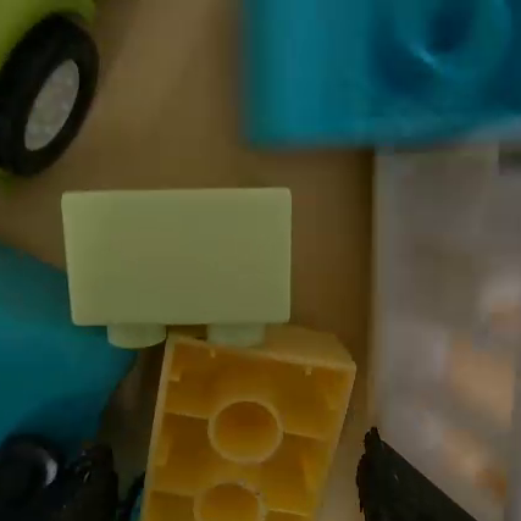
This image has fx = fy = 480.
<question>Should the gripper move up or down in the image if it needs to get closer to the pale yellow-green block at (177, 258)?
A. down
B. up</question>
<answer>B. up</answer>
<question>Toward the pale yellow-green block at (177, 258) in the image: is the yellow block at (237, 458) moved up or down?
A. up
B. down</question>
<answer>A. up</answer>
